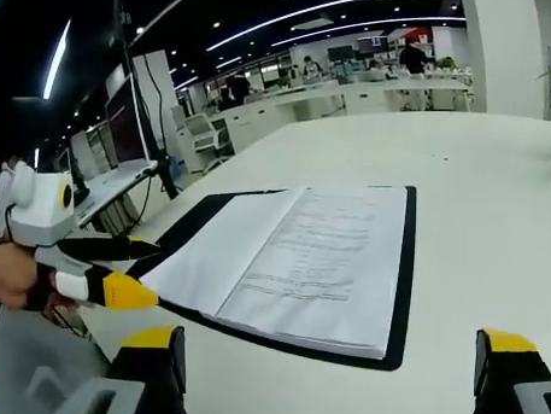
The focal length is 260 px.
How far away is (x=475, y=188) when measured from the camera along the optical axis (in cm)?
32.8

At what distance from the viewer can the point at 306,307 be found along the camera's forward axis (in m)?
0.236

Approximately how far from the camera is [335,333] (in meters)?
0.196

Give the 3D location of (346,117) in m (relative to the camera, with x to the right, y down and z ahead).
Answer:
(0.302, -0.401, 1.049)

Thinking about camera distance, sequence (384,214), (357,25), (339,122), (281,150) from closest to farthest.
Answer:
(384,214) < (281,150) < (339,122) < (357,25)

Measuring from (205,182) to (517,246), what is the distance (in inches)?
30.18

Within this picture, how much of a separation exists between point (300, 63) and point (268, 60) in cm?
81.8

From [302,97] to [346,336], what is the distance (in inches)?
110.63

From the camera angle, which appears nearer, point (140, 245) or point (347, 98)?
point (140, 245)

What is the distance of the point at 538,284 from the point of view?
14.8 cm

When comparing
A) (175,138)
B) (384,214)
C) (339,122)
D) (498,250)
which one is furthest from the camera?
(175,138)

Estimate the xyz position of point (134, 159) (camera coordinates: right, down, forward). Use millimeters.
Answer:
(-412, -137, 645)

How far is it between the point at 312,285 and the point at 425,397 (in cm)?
16.2

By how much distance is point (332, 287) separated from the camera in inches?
9.77

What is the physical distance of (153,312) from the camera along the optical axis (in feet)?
1.037

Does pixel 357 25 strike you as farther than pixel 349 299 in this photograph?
Yes

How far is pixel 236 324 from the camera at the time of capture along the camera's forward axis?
248mm

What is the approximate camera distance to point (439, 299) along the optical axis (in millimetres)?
197

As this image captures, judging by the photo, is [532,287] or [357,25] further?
[357,25]

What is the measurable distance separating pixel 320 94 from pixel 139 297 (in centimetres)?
275.6

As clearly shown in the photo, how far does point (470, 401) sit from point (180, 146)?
395.0 cm

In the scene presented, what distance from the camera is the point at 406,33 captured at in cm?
467.8

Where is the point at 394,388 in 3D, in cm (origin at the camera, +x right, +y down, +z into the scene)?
(8.6, 14.2, 14.5)
